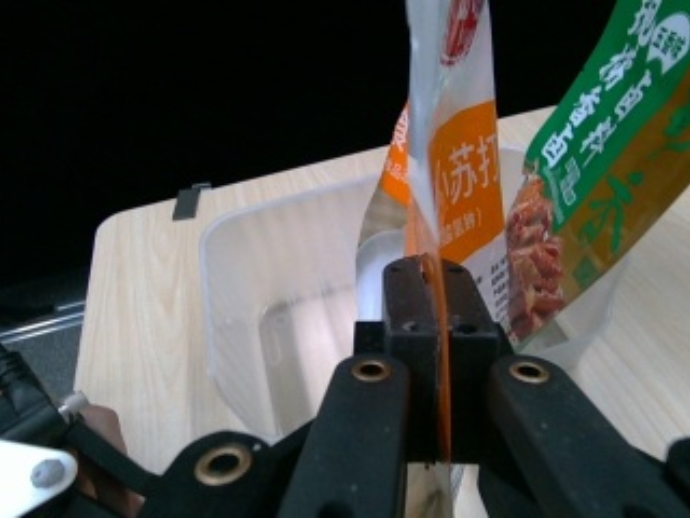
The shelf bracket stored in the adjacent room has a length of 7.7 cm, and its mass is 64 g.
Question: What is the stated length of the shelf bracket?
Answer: 7.7 cm

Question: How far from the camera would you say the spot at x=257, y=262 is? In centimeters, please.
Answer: 34.0 cm

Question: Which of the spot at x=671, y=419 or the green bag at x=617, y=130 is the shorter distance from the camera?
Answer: The green bag at x=617, y=130

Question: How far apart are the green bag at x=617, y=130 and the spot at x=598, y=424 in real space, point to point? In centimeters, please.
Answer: 21.4 cm

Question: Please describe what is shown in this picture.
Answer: A black robotic gripper holds a printed package above a table, with a plastic container and another package nearby.

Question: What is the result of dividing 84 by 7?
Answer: 12

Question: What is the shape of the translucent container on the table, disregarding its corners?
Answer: Roughly rectangular

